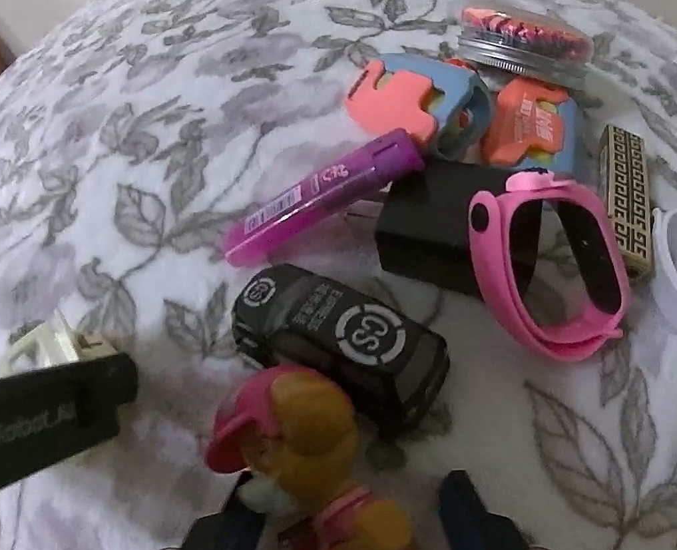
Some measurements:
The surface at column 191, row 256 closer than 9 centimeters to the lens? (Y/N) N
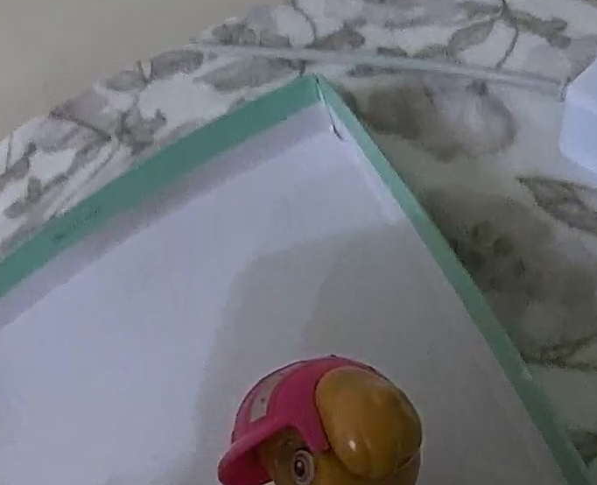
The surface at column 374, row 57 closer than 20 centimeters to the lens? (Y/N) N
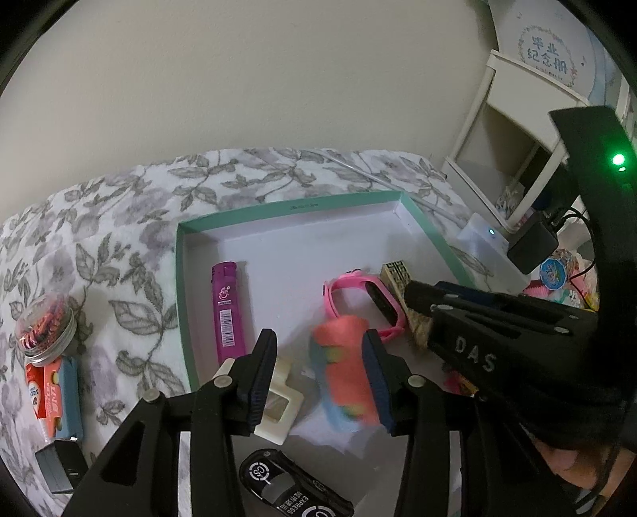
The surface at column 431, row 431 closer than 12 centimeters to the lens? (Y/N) Y
